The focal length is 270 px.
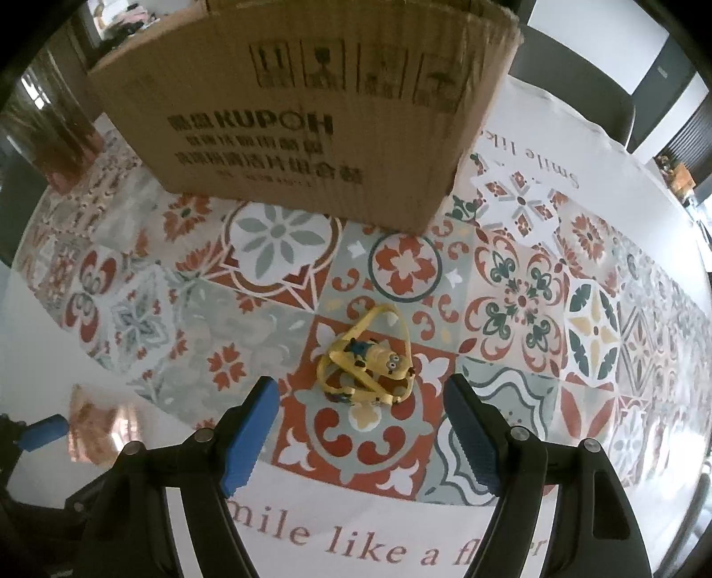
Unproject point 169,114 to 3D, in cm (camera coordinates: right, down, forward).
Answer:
(-10.8, -10.9, 9.7)

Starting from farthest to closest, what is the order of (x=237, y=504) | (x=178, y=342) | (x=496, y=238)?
(x=496, y=238) → (x=178, y=342) → (x=237, y=504)

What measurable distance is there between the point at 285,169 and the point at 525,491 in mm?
180

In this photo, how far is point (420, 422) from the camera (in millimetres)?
154

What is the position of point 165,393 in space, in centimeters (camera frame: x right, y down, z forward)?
(-13.7, 6.1, 15.1)

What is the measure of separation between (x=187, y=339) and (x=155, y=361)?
0.035 meters

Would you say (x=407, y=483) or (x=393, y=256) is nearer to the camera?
(x=407, y=483)

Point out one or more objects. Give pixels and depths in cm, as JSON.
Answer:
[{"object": "cardboard box", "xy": [307, 106], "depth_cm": 9.4}]

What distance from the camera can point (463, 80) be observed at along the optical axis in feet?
0.214

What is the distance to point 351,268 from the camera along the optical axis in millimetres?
179

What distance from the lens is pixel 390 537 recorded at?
132 mm

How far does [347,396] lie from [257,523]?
0.114 m

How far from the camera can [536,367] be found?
0.165m

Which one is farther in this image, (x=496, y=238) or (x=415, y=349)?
(x=496, y=238)

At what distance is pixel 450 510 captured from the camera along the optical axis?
0.138m

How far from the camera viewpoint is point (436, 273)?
0.181 m

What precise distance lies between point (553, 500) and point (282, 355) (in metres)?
0.241

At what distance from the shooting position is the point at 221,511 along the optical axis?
4.6 centimetres
